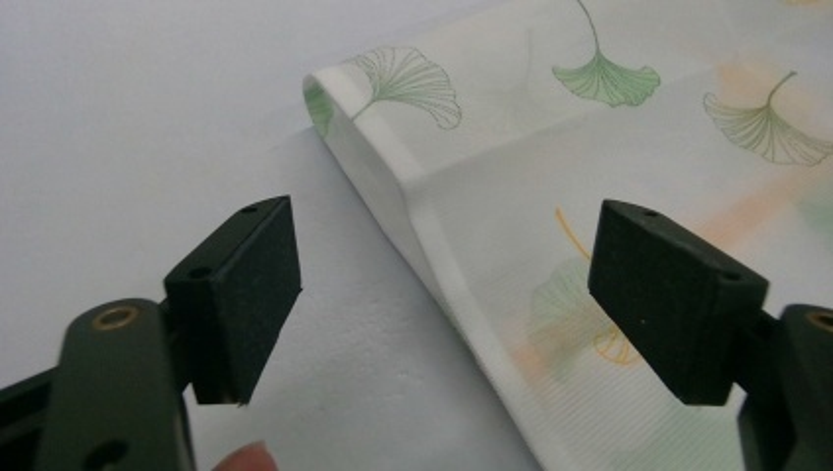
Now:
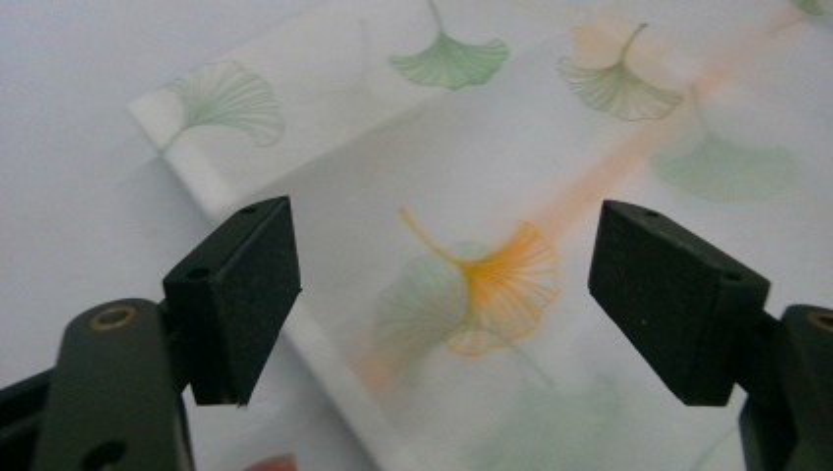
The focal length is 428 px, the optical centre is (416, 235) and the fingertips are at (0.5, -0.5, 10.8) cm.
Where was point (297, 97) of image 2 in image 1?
[467, 90]
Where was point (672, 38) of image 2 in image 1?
[824, 90]
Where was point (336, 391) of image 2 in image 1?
[496, 373]
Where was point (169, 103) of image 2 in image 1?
[357, 76]
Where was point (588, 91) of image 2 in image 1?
[733, 128]
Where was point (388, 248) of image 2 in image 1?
[544, 246]
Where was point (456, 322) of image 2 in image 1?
[606, 328]
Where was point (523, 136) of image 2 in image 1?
[672, 161]
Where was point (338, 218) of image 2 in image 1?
[502, 211]
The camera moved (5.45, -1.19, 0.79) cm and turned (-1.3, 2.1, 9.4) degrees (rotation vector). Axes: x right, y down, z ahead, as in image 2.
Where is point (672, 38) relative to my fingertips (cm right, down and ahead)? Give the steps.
Match in image 1: (824, 90)
Lens distortion: small
Without the rotation = (824, 90) rotated by (1.3, -2.1, -9.4) degrees = (770, 22)
Parallax in x = 770 − 672 = 98 px
Pixels from centre = 770 − 416 = 354 px
Depth = (focal length × move right − pixels from centre × move ahead) ÷ parallax = (428 × 5.45 − 354 × 0.79) ÷ 98 = (2332.6 − 279.66) ÷ 98 = 2052.94 ÷ 98 = 20.9 cm
Right of the camera ≈ 12.7 cm
Down from the camera ≈ -9.8 cm
From the fingertips = (right, down, depth) − fingertips = (12.7, -9.8, 20.9) − (0.5, -0.5, 10.8) = (12.2, -9.3, 10.1) cm
Would the fingertips close on that exact spot? no
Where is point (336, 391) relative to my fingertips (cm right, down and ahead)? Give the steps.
Match in image 1: (496, 373)
Lens distortion: small
Without the rotation = (496, 373) rotated by (1.3, -2.1, -9.4) degrees = (500, 348)
Parallax in x = 500 − 336 = 164 px
Pixels from centre = 500 − 416 = 84 px
Depth = (focal length × move right − pixels from centre × move ahead) ÷ parallax = (428 × 5.45 − 84 × 0.79) ÷ 164 = (2332.6 − 66.36) ÷ 164 = 2266.24 ÷ 164 = 13.8 cm
Right of the camera = (x − centre x) × depth ÷ focal length = (336 − 416) × 13.8 ÷ 428 = -2.6 cm
Down from the camera = (y − centre y) × depth ÷ focal length = (391 − 235) × 13.8 ÷ 428 = 5.0 cm
From the fingertips = (right, down, depth) − fingertips = (-2.6, 5.0, 13.8) − (0.5, -0.5, 10.8) = (-3.1, 5.5, 3.0) cm
Would the fingertips close on that exact spot? no
